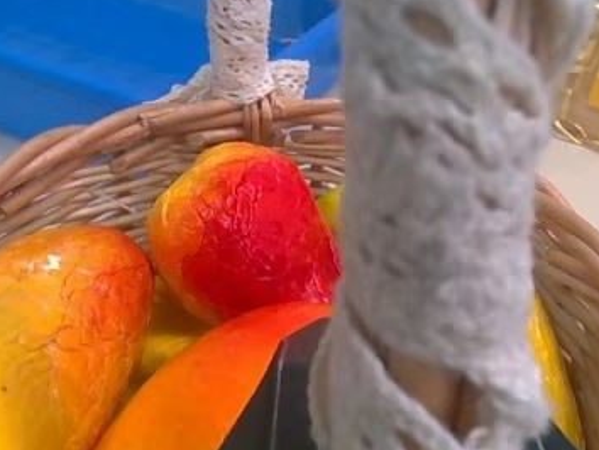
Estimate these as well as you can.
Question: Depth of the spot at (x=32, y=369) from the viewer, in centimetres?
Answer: Somewhere near 14.3 cm.

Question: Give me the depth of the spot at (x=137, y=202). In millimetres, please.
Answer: The camera is 223 mm from the spot at (x=137, y=202).

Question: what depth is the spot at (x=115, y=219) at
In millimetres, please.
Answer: About 220 mm.

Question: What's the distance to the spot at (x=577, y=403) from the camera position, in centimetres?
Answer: 18.5 cm.

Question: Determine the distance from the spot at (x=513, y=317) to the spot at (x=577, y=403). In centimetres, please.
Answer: They're about 15.3 cm apart.

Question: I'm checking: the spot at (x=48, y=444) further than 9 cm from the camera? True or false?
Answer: True

